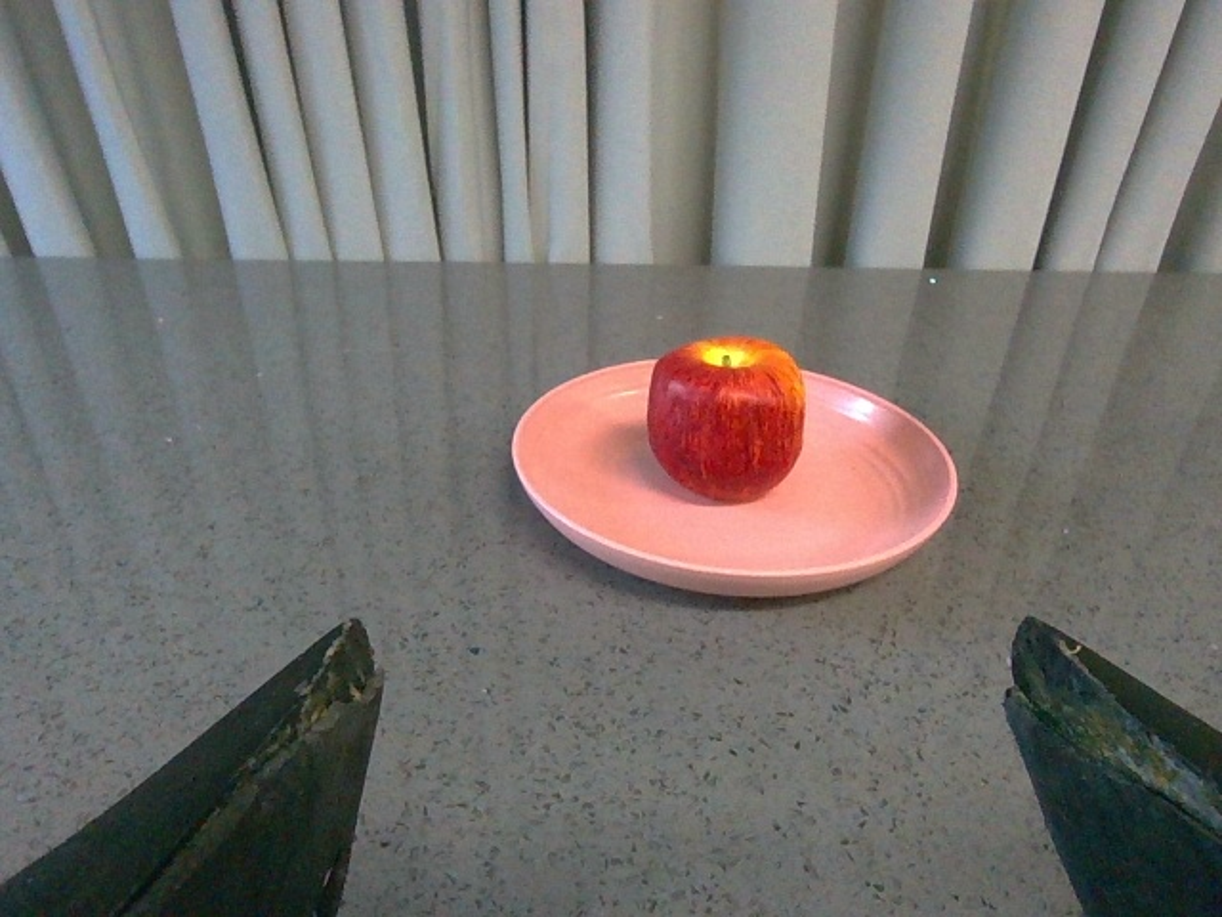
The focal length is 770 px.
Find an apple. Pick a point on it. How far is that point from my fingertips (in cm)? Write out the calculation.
Where the fingertips would meet: pixel (677, 630), depth ≈ 10.2 cm
Apple: pixel (728, 396), depth ≈ 30.9 cm
Forward = object depth - fingertip depth = 30.9 - 10.2 = 20.7 cm
Right of the fingertips ≈ 3.9 cm
Down from the fingertips ≈ -5.1 cm
Distance = sqrt(forward^2 + right^2 + down^2) = sqrt(20.7^2 + 3.9^2 + (-5.1)^2) = 21.7 cm
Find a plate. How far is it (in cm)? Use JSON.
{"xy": [867, 495], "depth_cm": 34.8}
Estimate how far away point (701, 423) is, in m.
0.313
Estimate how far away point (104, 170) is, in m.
0.693
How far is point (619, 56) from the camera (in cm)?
62.3
